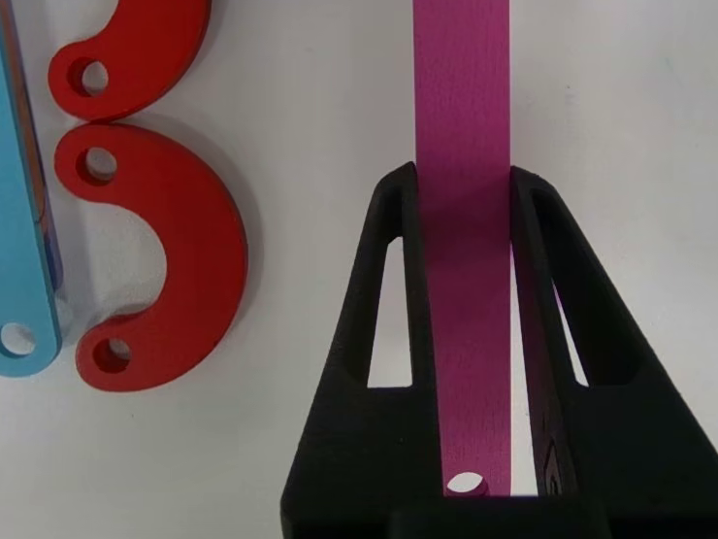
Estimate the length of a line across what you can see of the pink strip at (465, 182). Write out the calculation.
True size ≈ 1.8 cm
Edges: (419, 184), (509, 182)
Apparent size = √((509 - 419)² + (184 - 182)²) = 90 px
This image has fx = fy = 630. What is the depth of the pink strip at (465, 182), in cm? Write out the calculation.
Depth = focal length × true size / apparent size = 630 × 1.8 / 90 = 12.6 cm
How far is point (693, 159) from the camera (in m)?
0.185
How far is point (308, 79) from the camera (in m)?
0.169
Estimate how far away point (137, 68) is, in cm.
15.6
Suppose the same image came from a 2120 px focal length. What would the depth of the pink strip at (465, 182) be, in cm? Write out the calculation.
Depth = focal length × true size / apparent size = 2120 × 1.8 / 90 = 42.4 cm
